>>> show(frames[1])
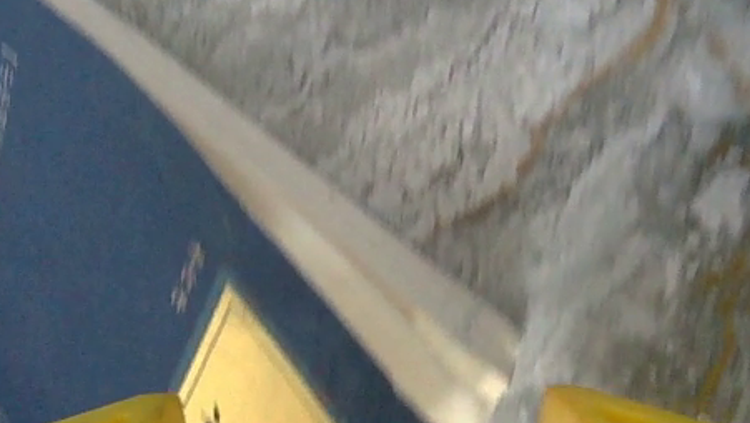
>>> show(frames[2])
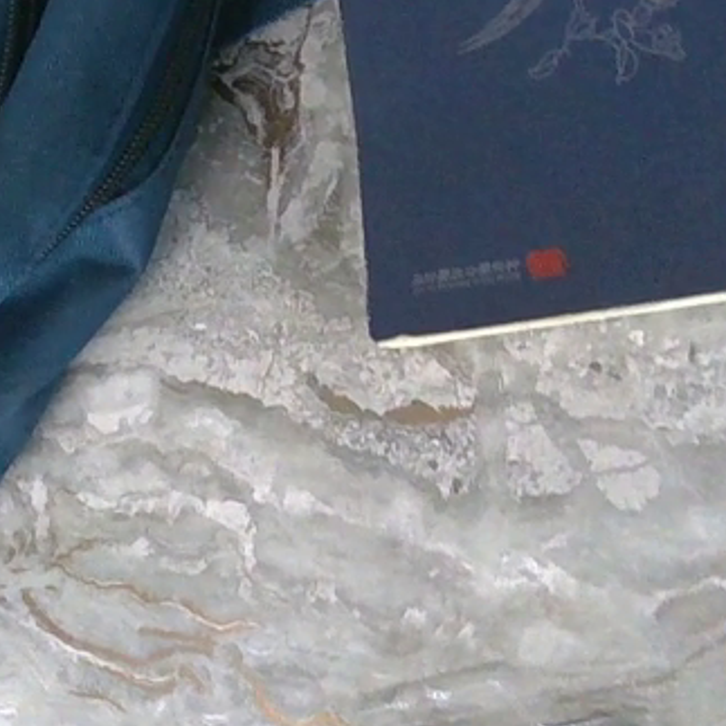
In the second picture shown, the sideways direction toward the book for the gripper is right.
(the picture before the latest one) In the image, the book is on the left.
